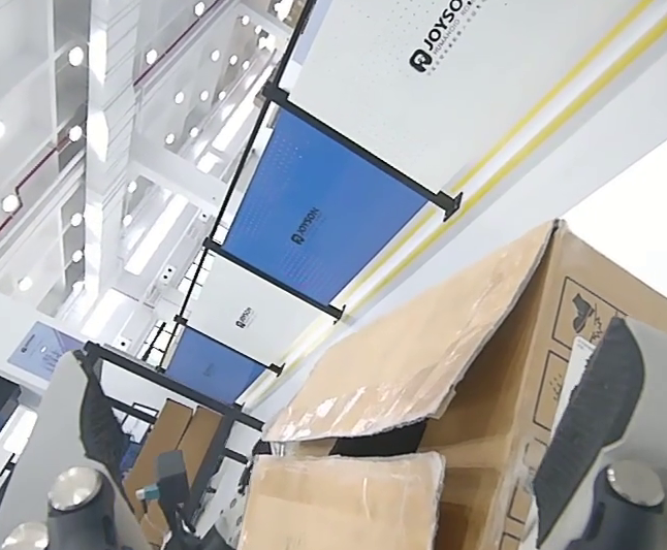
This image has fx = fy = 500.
Question: Is the spot at pixel <595, 55> in excess of 10 feet from the lens? Return a boolean.
Answer: false

Question: Is the spot at pixel <477, 213> in excess of 3.3 feet from the lens? Return a boolean.
Answer: true

Question: Is the spot at pixel <477, 476> in excess of 1 foot from the lens? Return a boolean.
Answer: false

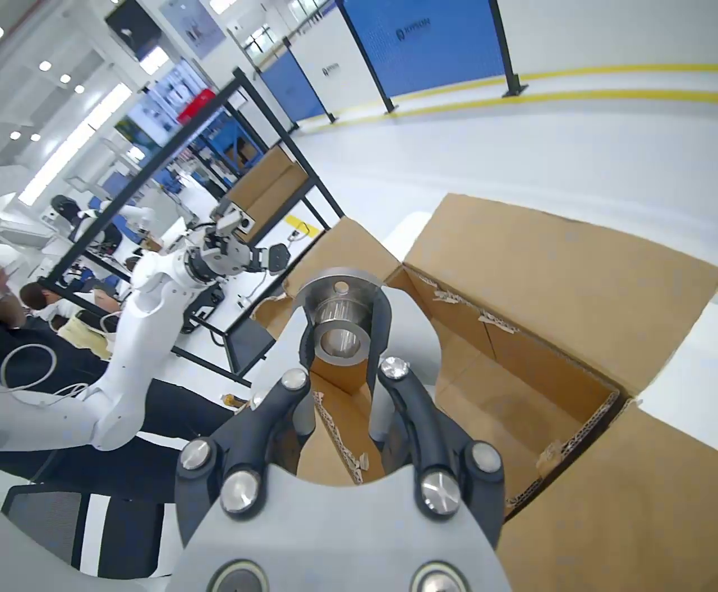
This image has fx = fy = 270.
Question: Is the shiny metal pulley at <339, 320> in excess of 0.25 feet from the lens? Return a boolean.
Answer: true

Question: Is the spot at pixel <348, 220> in excess of 0.64 feet from the lens? Return a boolean.
Answer: true

Question: Is the spot at pixel <384, 212> in excess of 14 feet from the lens? Return a boolean.
Answer: false

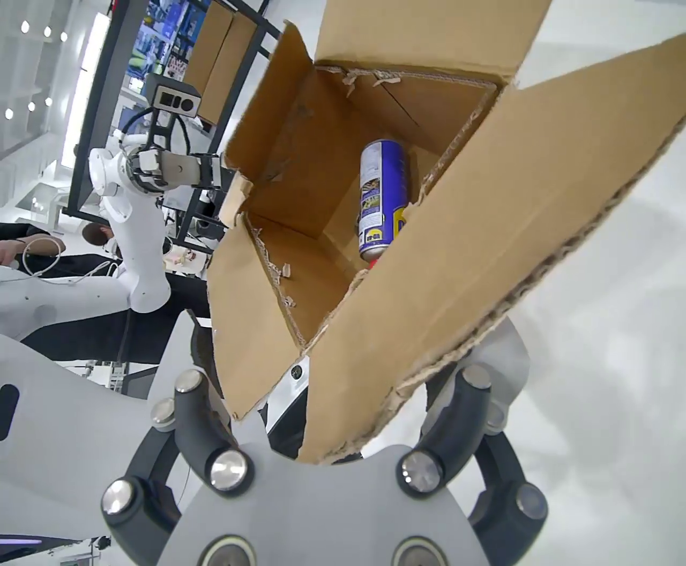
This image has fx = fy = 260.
Question: Is the spray can at <381, 199> in excess of 2 feet from the lens? Return a boolean.
Answer: false

Question: Is the spot at pixel <354, 198> in excess of 3 feet from the lens? Return a boolean.
Answer: false

Question: Is the spot at pixel <535, 401> in excess of 0.41 feet from the lens? Return a boolean.
Answer: true

